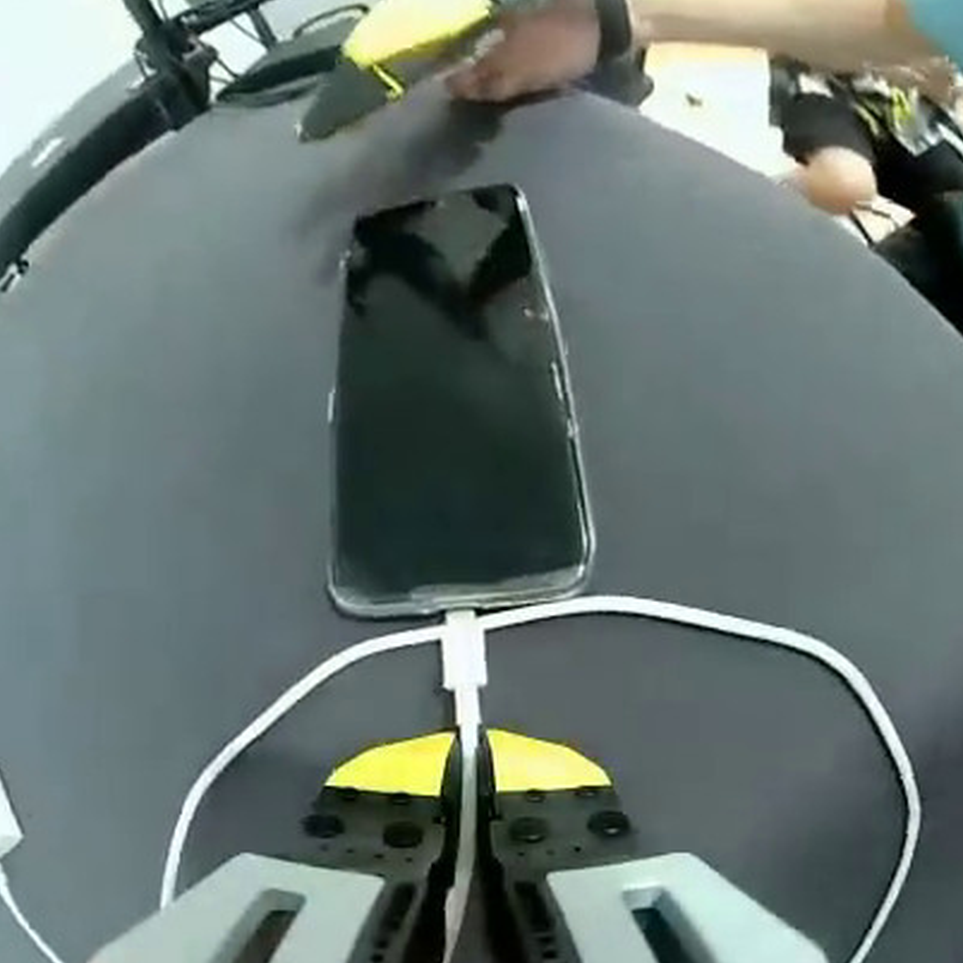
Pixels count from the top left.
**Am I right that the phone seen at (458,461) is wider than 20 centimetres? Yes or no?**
no

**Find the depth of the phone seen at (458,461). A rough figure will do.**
15 centimetres

